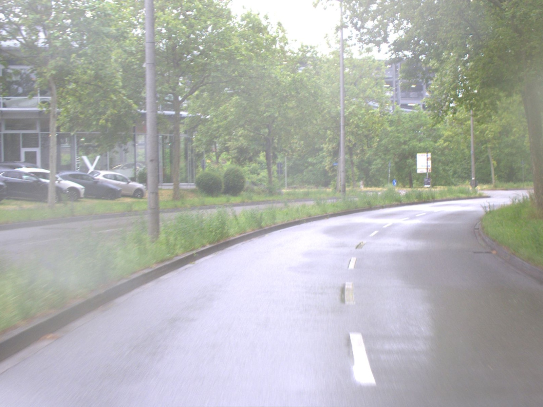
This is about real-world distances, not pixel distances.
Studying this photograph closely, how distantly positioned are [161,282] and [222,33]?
39509mm

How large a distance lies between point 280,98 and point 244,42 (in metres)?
13.5

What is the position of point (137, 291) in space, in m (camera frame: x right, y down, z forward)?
(-1.81, 1.18, 15.68)

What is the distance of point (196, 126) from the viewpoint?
241 feet

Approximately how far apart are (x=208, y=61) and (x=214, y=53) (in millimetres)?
555

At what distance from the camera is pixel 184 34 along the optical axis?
54615mm

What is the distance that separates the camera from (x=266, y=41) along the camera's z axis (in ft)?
193

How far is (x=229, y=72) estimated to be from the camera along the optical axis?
181ft

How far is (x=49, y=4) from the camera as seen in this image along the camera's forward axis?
1777 inches

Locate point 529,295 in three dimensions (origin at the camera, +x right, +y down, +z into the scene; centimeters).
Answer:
(365, 129, 1654)

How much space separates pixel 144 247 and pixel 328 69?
187ft

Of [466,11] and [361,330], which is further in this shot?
[466,11]

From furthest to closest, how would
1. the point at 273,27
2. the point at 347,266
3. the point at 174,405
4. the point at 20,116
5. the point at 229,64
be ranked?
1. the point at 20,116
2. the point at 273,27
3. the point at 229,64
4. the point at 347,266
5. the point at 174,405

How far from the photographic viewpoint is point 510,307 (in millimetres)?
14452

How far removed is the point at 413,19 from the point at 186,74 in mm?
20826

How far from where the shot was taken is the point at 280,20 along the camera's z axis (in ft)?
195

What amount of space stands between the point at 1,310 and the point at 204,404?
2694mm

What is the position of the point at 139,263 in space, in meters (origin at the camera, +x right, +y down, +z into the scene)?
(-1.99, 0.90, 17.57)

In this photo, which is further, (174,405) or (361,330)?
(361,330)

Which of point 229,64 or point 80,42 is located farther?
point 229,64

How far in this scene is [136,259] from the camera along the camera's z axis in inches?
713

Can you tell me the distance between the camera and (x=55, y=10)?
1838 inches

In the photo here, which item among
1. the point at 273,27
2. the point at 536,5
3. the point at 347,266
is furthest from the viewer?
the point at 273,27
